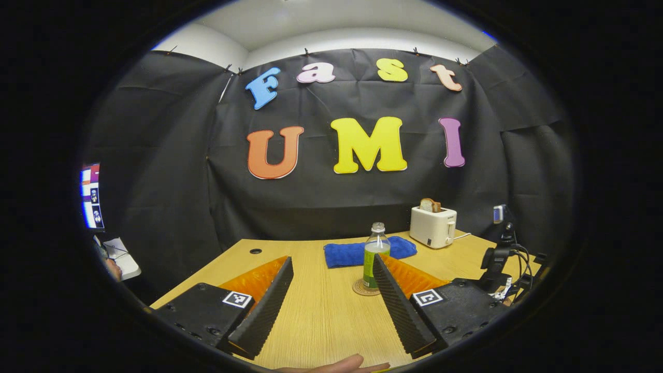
the surface at 318,210 z distance from camera (inches) = 26.6
distance camera to the surface at 330,308 (inches) = 10.3
camera-to-surface at 431,152 distance (inches) = 25.0
depth at the surface at 393,218 (inches) = 26.9
viewer distance to the surface at 206,117 (inches) = 24.3
est. distance the surface at 206,117 to the surface at 254,220 (inches) = 27.2
Euclidean distance the surface at 318,210 to the surface at 344,86 (inches) = 27.1
